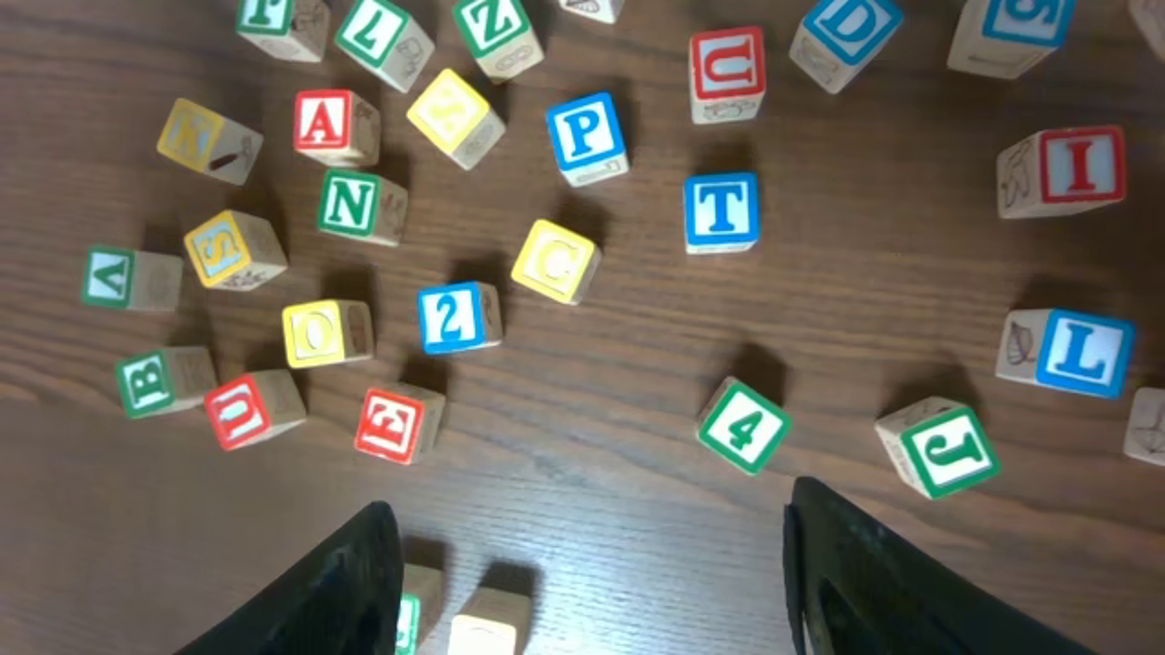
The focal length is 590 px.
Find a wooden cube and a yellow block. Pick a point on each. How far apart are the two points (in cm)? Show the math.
Wooden cube: at (204, 139), depth: about 29.3 cm
Yellow block: at (450, 108), depth: about 27.1 cm
Difference across the image: about 12.8 cm
Depth difference = 29.3 - 27.1 = 2.2 cm
Distance = sqrt(difference across the image^2 + depth difference^2) = sqrt(12.8^2 + 2.2^2) = 13.0 cm
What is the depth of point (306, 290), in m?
0.316
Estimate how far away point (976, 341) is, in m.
0.261
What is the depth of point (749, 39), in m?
0.250
